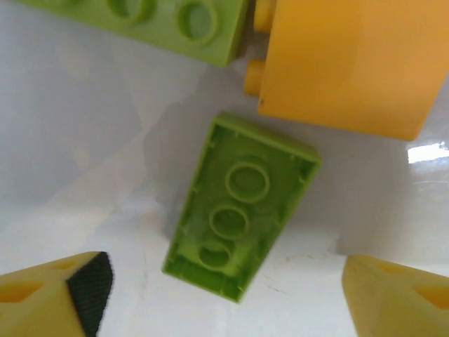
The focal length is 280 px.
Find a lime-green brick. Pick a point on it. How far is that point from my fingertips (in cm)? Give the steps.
Where the fingertips would meet: pixel (227, 267), depth ~ 9.4 cm
Lime-green brick: pixel (255, 173), depth ~ 8.2 cm
Ahead = object depth - fingertip depth = 8.2 - 9.4 = -1.2 cm
Right of the fingertips ~ 0.8 cm
Down from the fingertips ~ -3.2 cm
Total distance = sqrt(ahead**2 + right**2 + down**2) = sqrt((-1.2)**2 + 0.8**2 + (-3.2)**2) = 3.5 cm
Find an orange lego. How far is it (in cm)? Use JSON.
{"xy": [360, 66], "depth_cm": 6.0}
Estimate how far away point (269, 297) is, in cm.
11.6
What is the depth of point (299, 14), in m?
0.058
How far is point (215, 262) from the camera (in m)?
0.100
